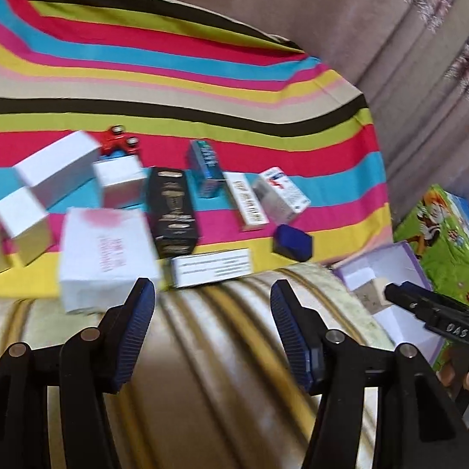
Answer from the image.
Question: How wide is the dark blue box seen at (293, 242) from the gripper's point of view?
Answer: 3.6 centimetres

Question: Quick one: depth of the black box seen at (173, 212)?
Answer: 22.9 centimetres

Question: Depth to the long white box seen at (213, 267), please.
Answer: 21.4 centimetres

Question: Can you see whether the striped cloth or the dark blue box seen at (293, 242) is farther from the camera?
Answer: the striped cloth

